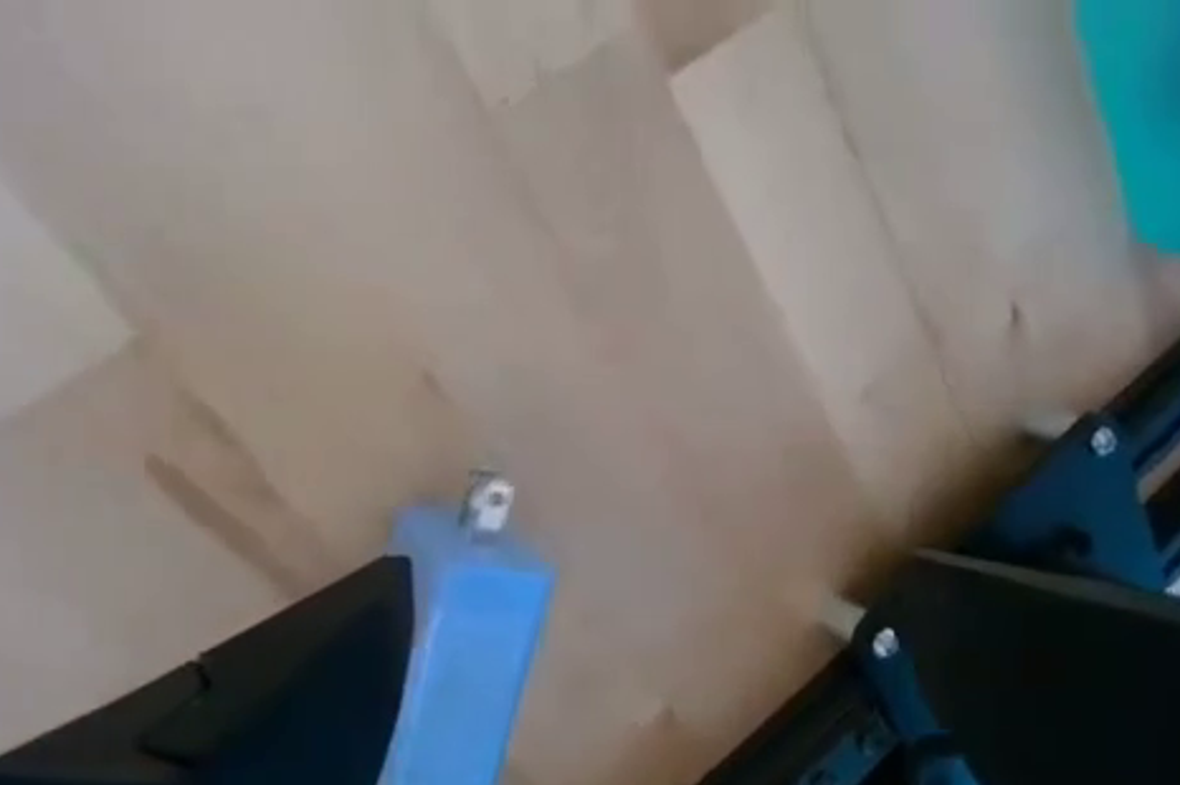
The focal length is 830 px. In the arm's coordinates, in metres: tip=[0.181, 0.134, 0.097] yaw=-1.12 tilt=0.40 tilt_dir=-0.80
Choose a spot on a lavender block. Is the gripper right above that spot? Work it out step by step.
Lavender block: at (464, 631)
Spot straight below the gripper: (464, 428)
Gap right in the picture ≈ -0.012 m
Gap up in the picture ≈ -0.034 m
Picture right, in the arm's axes = (cos(yaw), sin(yaw)) = (cos(-1.12), sin(-1.12)) = (0.436, -0.900)
Picture up, in the arm's axes = (-sin(yaw), cos(yaw)) = (0.900, 0.436)
Move = gap right * picture right + gap up * picture up = -0.012 * (0.436, -0.900) + (-0.034) * (0.900, 0.436) = (-0.036, -0.004) m
Target = tip + move = (0.181, 0.134) + (-0.036, -0.004) = (0.145, 0.130) m
Distance to move = sqrt((-0.036)^2 + (-0.004)^2) = 0.036 m
Lined up (within 0.02 m)? 0.036 >= 0.02, so no
